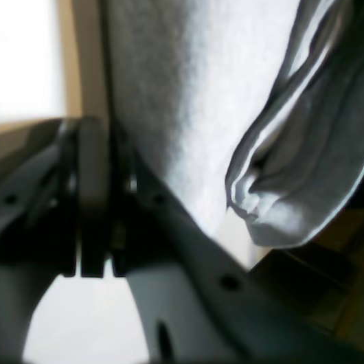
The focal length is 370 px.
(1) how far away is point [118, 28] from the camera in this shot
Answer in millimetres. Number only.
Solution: 104
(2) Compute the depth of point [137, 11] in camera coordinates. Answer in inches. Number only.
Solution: 4.0
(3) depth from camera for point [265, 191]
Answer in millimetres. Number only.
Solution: 218
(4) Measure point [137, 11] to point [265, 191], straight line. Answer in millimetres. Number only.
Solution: 139
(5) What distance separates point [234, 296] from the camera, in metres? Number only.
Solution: 0.067
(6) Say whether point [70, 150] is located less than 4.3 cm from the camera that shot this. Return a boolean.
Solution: False
